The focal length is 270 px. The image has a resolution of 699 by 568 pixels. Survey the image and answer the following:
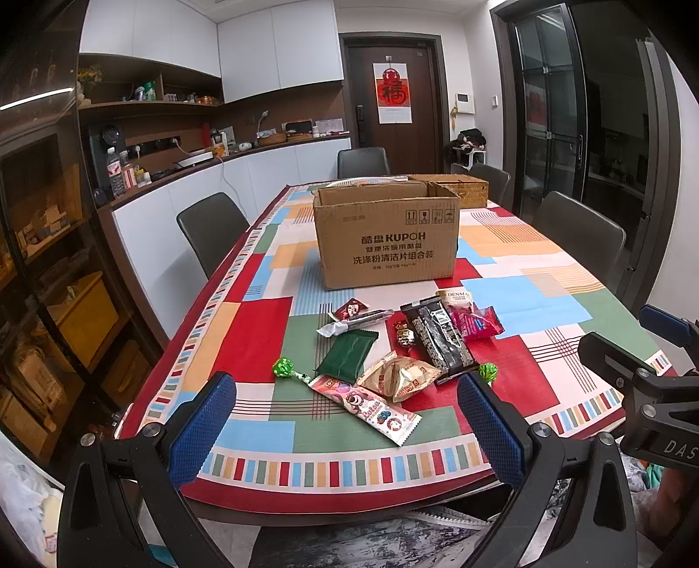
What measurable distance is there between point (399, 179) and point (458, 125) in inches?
59.63

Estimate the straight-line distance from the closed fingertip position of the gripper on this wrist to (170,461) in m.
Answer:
0.092

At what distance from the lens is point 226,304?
1.513 feet

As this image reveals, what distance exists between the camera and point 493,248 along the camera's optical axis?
1.790 ft

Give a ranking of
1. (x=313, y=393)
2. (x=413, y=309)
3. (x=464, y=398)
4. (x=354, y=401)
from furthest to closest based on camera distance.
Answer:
(x=413, y=309), (x=313, y=393), (x=354, y=401), (x=464, y=398)

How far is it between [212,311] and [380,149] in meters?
1.845

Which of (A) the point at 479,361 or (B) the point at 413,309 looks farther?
(B) the point at 413,309

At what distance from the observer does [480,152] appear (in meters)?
1.943

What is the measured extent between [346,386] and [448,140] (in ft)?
8.681

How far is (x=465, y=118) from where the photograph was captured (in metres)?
1.984

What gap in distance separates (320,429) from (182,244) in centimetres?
122.4

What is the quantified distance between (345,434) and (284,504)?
96mm

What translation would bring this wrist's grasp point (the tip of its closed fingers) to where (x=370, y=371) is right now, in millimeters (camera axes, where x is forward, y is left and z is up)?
(170, -27, -51)

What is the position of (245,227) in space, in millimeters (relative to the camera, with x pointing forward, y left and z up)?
(1142, 464, 320)

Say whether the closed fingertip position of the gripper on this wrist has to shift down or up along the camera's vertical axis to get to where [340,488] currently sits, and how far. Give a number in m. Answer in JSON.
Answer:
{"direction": "down", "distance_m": 0.137}

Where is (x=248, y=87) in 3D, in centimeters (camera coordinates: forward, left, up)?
(157.6, 79.3, 170.5)

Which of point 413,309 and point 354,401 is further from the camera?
point 413,309

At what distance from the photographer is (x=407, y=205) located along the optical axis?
0.376m

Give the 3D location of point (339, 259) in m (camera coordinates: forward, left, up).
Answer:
(0.425, 0.012, 0.060)

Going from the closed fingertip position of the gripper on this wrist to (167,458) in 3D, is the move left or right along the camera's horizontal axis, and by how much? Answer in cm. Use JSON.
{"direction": "left", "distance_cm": 5.1}

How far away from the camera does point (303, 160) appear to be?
2000mm

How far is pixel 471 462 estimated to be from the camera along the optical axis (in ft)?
0.653

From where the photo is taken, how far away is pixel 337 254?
16.56 inches

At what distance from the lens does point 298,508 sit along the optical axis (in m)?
0.182

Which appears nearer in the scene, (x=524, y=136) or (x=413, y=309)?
(x=413, y=309)

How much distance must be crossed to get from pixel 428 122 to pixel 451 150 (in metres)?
0.385

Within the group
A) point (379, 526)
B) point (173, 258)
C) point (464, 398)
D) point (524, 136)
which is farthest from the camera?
point (524, 136)
